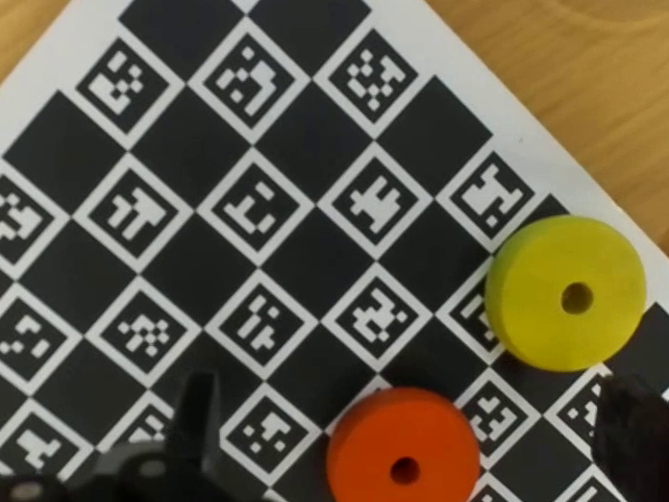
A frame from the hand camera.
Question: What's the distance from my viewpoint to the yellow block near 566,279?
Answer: 16.2 centimeters

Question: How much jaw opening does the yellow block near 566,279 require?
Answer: 3.7 centimeters

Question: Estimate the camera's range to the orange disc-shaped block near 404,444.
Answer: 16.7 centimeters

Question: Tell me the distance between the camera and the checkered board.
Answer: 16.2 centimeters

